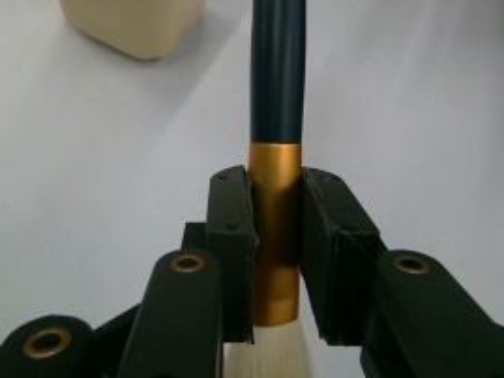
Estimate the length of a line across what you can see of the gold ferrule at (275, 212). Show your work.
Actual size: about 4.1 cm
Edge pixels: (275, 145), (275, 324)
Size in the image = 324 - 145 = 179 px
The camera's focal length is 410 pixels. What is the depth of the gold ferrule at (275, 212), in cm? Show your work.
Distance from the camera = focal length * actual size / size in the image = 410 * 4.1 / 179 = 9.4 cm
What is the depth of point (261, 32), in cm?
8.2
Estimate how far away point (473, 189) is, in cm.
28.9
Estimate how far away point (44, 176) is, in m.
0.239
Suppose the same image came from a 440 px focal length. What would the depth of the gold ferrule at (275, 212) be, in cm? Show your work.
Distance from the camera = focal length * actual size / size in the image = 440 * 4.1 / 179 = 10.1 cm
